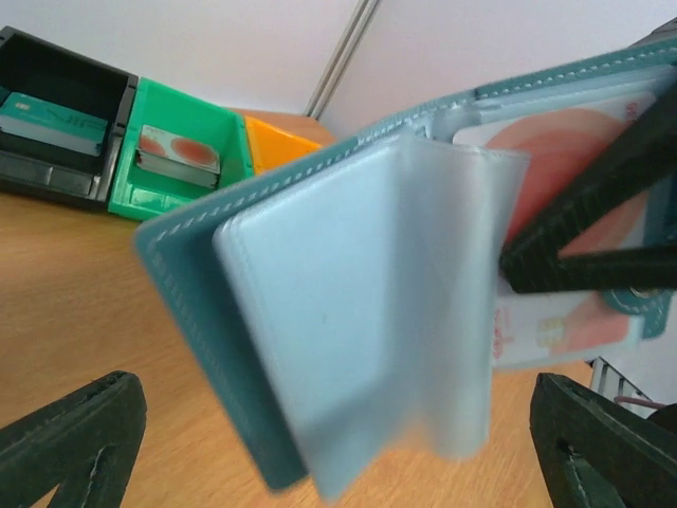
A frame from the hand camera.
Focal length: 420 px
Distance of the point at (493, 430) from the lens in centimeters? Roughly is fine. -> It's 43 cm away.
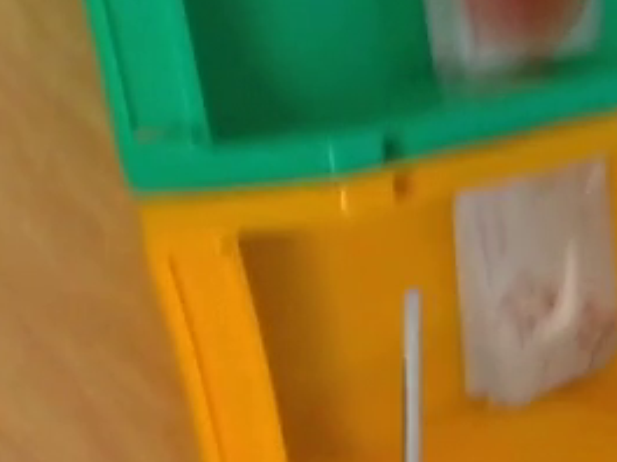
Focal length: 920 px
Distance of the point at (599, 173) from the lens in centimeters? Roughly is fine. -> It's 32 cm away.
